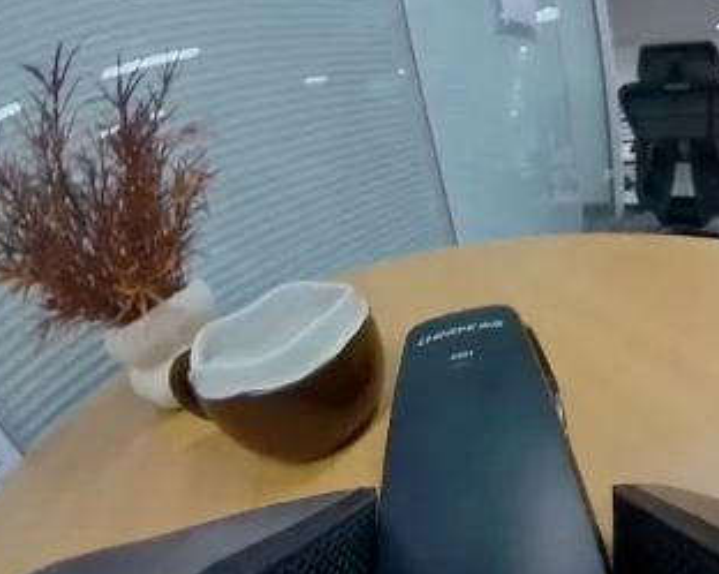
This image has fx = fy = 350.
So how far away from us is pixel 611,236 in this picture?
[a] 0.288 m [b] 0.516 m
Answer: a
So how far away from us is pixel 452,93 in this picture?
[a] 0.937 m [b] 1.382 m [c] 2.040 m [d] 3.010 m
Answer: a
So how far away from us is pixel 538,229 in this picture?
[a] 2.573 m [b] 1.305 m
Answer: b
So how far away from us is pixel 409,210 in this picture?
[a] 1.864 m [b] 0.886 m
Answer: b
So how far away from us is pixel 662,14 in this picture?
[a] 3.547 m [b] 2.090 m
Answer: b
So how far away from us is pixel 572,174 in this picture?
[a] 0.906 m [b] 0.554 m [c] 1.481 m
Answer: c
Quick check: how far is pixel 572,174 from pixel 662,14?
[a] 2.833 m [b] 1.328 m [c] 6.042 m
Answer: a
